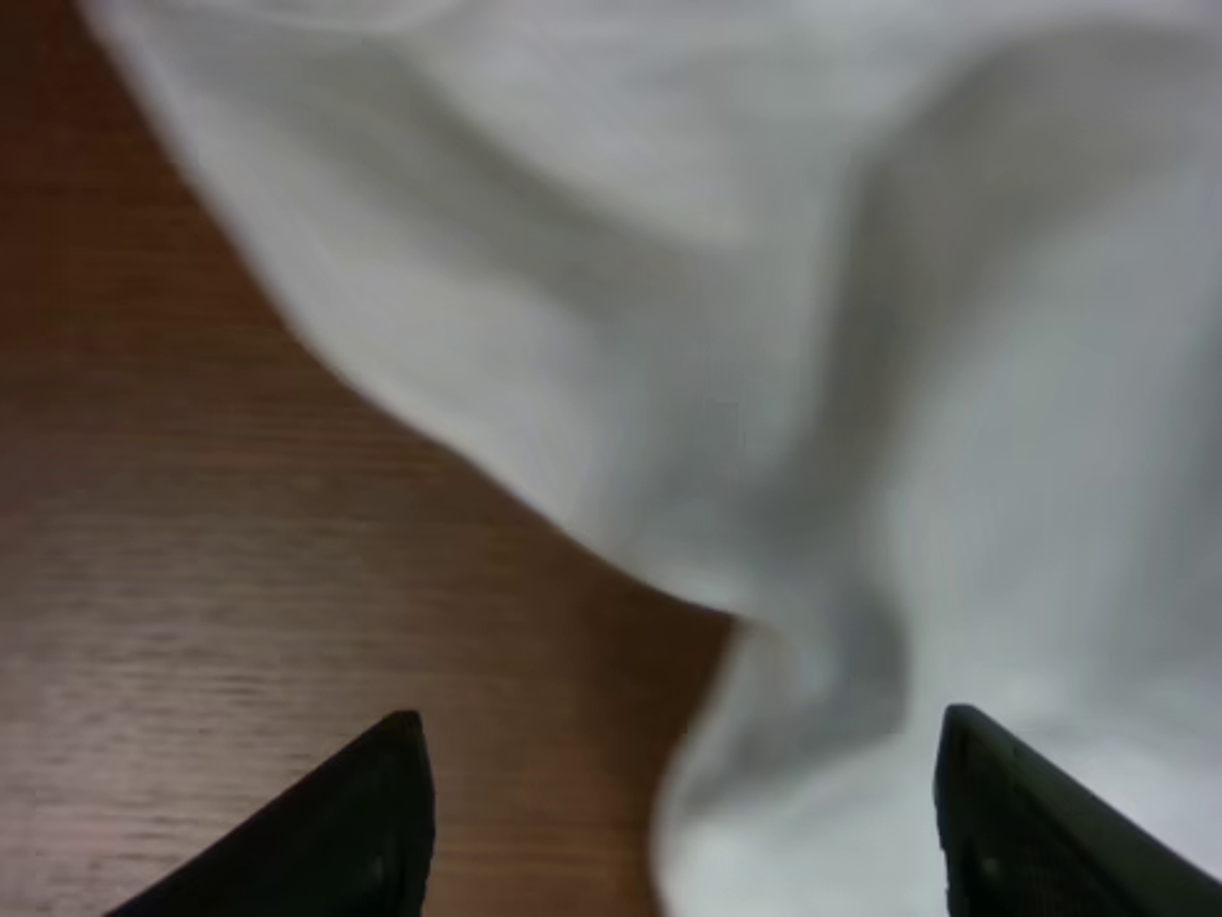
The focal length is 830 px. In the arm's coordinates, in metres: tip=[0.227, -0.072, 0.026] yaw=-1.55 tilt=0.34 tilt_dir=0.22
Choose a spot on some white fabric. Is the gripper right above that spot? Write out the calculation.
White fabric: pixel (945, 309)
Where the gripper would land: (702, 640)
Gap right in the image: about 0.036 m
Gap up in the image: about 0.053 m
Image right, in the arm's axes = (cos(yaw), sin(yaw)) = (cos(-1.55), sin(-1.55)) = (0.021, -1.000)
Image up, in the arm's axes = (-sin(yaw), cos(yaw)) = (1.000, 0.021)
Move = gap right * image right + gap up * image up = 0.036 * (0.021, -1.000) + 0.053 * (1.000, 0.021) = (0.054, -0.035) m
Target = tip + move = (0.227, -0.072) + (0.054, -0.035) = (0.281, -0.107) m
Distance to move = sqrt(0.054^2 + (-0.035)^2) = 0.064 m
Lined up (within 0.02 m)? 0.064 >= 0.02, so no
